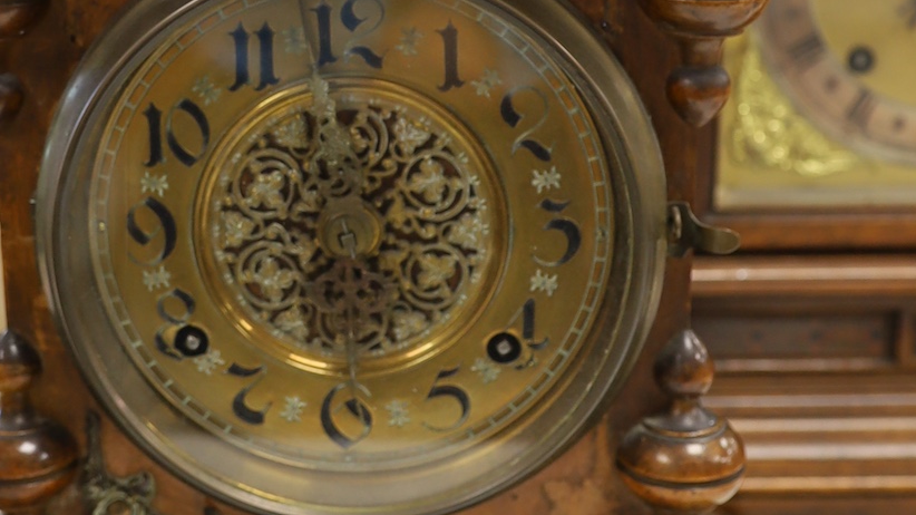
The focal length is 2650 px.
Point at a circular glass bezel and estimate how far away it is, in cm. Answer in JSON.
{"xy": [358, 472], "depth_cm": 74.8}
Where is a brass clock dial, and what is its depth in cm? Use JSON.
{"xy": [353, 222], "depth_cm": 73.4}
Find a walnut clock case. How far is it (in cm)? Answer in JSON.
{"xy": [347, 161], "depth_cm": 73.4}
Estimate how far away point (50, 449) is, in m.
0.749
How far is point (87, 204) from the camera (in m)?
0.739
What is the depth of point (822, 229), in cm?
90.0
